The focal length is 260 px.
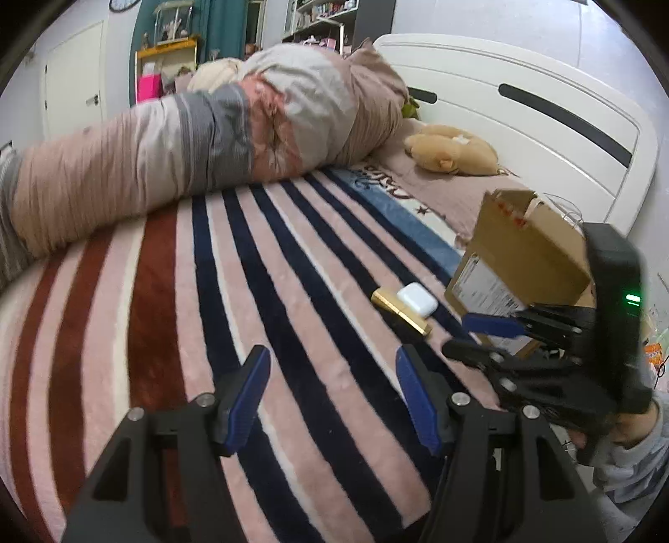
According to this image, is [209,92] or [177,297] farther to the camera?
[209,92]

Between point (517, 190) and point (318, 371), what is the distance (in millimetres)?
328

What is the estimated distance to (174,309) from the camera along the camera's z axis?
27.9 centimetres

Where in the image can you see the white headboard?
(543, 109)

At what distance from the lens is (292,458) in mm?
182

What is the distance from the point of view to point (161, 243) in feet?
1.21

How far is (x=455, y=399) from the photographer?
0.07 meters

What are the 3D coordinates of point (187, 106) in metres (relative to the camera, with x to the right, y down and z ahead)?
(-0.300, -0.359, 0.365)

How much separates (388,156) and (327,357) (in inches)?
24.54

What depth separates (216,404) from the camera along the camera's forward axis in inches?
2.79

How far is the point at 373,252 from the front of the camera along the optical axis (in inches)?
16.11

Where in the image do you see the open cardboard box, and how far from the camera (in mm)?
(521,259), 214 mm

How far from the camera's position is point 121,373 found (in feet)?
0.66

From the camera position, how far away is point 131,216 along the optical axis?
0.40m

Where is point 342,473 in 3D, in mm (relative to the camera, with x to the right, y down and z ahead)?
(6, 165, 177)

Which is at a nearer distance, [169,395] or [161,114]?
[169,395]

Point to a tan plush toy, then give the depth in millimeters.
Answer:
[452,153], 504 millimeters

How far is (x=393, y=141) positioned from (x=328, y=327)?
2.054ft

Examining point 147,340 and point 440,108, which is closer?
point 147,340

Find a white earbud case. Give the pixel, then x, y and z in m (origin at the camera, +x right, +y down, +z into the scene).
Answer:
[417, 298], at (0.108, 0.021, 0.323)

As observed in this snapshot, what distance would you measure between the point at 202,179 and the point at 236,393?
1.658 feet
